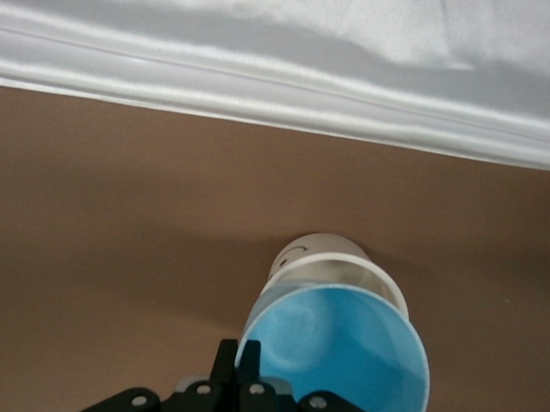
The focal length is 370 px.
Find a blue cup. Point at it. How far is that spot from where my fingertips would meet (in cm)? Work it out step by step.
Where the fingertips would meet: pixel (239, 371), depth ≈ 16.4 cm
Blue cup: pixel (330, 337), depth ≈ 21.8 cm
Forward = object depth - fingertip depth = 21.8 - 16.4 = 5.4 cm
Right of the fingertips ≈ 5.0 cm
Down from the fingertips ≈ 0.0 cm
Straight-line distance = √(forward² + right² + down²) = √(5.4² + 5.0² + 0.0²) = 7.4 cm
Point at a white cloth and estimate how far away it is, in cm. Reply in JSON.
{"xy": [455, 78], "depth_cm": 25.9}
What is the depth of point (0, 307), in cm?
33.9
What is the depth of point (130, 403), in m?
0.11
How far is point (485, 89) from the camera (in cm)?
25.9
